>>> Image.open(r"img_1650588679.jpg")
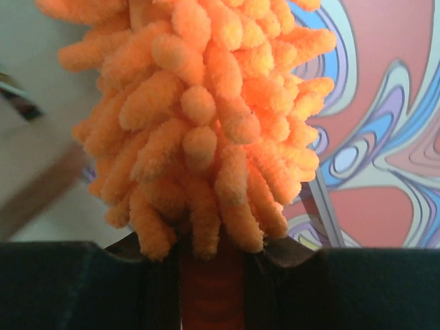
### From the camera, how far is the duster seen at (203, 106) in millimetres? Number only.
76

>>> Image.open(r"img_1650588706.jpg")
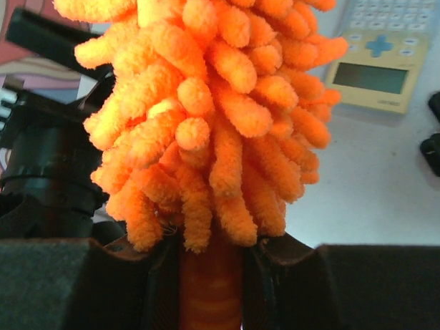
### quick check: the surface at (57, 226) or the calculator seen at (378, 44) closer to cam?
surface at (57, 226)

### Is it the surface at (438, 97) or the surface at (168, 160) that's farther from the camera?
surface at (438, 97)

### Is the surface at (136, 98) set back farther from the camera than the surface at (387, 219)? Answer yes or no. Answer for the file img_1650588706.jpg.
No.

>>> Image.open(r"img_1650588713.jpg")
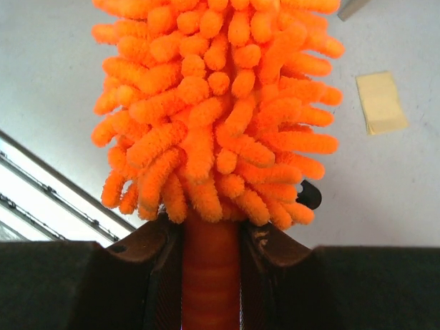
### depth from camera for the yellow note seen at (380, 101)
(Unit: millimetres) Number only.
357

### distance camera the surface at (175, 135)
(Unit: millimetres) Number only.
95

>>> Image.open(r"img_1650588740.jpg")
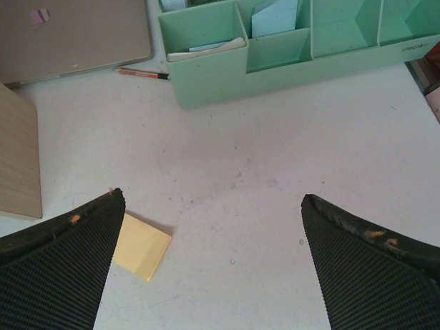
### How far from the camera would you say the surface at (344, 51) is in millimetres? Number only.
343

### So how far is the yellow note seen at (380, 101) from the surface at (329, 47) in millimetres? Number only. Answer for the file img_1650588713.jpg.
301

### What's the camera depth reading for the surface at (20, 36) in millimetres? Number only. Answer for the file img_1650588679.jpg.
167

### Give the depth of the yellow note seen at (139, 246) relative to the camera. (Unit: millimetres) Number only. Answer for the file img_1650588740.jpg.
303

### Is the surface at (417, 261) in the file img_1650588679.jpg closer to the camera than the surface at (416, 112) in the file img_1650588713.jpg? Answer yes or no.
Yes.

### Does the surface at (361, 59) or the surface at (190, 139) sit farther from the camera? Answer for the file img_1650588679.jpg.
surface at (361, 59)

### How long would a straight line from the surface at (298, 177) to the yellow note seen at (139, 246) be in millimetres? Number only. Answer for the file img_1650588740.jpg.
192

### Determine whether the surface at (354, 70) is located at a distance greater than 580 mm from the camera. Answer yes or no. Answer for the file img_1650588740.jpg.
No.

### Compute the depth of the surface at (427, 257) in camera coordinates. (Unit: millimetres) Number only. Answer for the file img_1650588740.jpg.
69

